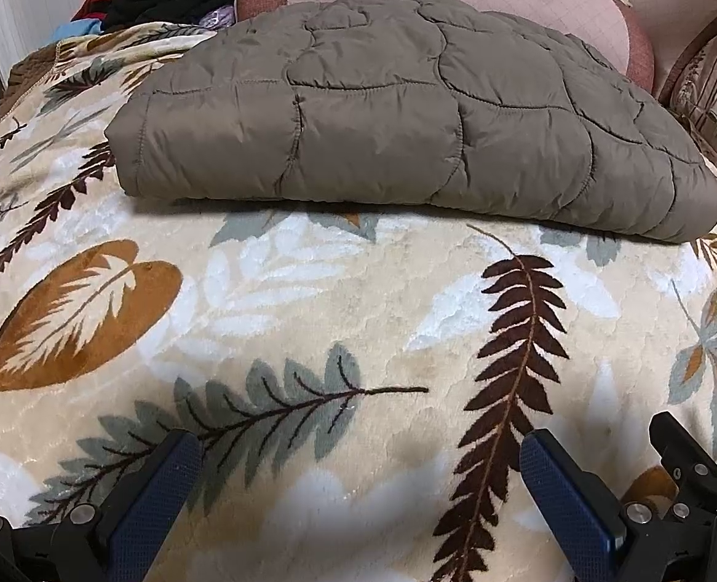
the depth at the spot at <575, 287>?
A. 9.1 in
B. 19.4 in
A.
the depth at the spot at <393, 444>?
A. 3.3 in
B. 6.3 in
B.
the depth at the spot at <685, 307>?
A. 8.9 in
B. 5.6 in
A.
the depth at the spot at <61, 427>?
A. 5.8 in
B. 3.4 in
A.
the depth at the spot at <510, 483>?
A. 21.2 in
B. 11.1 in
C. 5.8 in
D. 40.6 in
C.
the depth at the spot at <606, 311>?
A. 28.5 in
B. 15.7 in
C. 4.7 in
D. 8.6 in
D.
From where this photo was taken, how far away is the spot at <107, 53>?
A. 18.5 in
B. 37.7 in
A.
